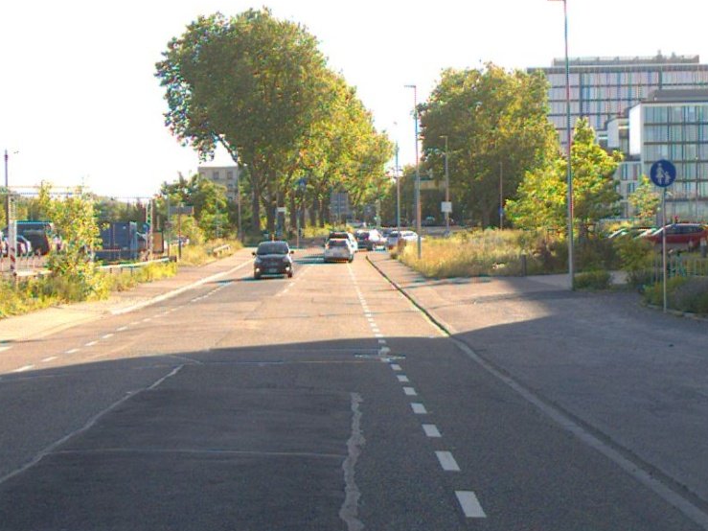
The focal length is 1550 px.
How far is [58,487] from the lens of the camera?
32.3 ft

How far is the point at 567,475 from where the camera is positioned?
11070 mm

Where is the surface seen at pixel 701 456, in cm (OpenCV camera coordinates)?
(263, 138, 1168)

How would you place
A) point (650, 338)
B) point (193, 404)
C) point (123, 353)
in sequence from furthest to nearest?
point (650, 338), point (123, 353), point (193, 404)

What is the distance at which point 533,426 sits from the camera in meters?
14.6

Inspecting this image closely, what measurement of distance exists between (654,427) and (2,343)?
1720 cm

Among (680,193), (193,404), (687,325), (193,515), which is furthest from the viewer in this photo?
(680,193)

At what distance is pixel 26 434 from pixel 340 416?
296cm

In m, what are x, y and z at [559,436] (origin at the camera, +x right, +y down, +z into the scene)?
(1.82, 1.44, 13.67)

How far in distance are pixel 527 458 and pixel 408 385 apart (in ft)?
21.7

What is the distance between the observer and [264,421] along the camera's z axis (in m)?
13.7

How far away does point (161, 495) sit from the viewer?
950 centimetres

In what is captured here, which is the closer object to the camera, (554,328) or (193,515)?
(193,515)

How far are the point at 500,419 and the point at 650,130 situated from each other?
20023mm

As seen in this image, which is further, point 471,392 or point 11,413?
point 471,392

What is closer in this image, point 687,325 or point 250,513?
point 250,513

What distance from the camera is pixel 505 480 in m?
10.7

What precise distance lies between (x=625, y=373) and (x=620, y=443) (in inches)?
288

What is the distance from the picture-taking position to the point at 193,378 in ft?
61.3

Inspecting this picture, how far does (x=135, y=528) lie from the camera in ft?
27.9

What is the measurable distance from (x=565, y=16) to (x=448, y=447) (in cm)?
3690

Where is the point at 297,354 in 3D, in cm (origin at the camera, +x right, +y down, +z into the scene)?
(-87, 130, 2385)

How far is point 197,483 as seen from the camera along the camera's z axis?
10.0 m
